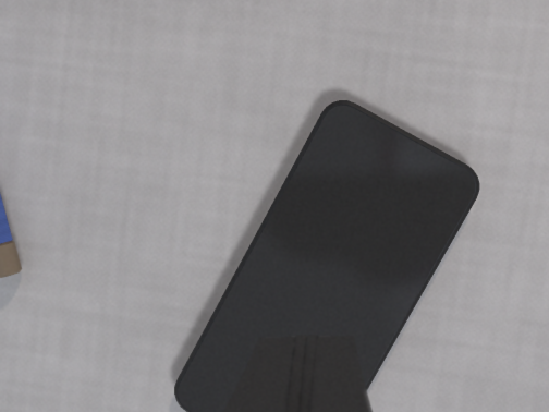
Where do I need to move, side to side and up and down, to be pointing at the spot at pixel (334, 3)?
right by 1mm / up by 28mm

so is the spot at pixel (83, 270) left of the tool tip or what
yes

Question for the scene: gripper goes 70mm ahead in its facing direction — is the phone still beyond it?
yes

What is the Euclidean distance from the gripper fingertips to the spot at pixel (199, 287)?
160mm

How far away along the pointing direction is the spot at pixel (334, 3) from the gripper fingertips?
165mm

